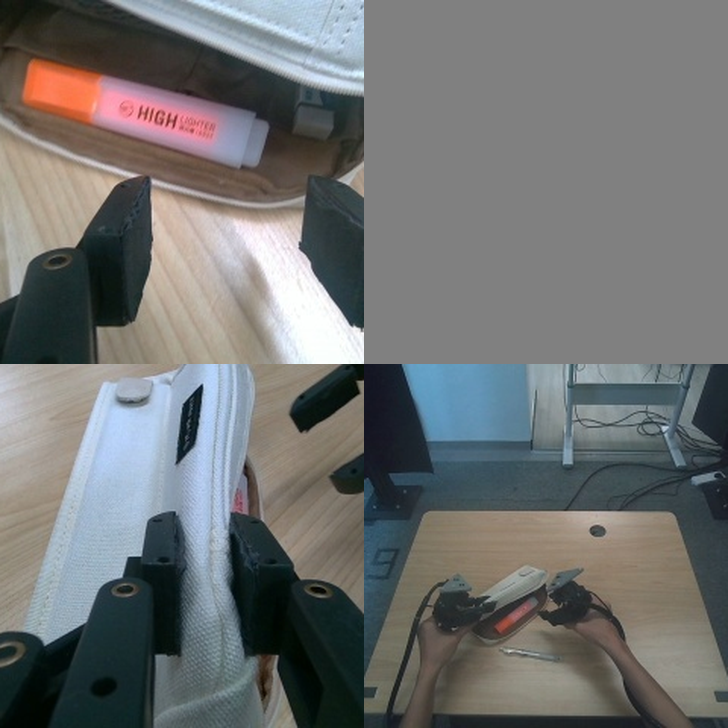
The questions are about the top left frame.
How far should the jaws open to grab the orange highlighter at (144,114) (metres)? Answer in JSON.
Answer:
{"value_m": 0.024}
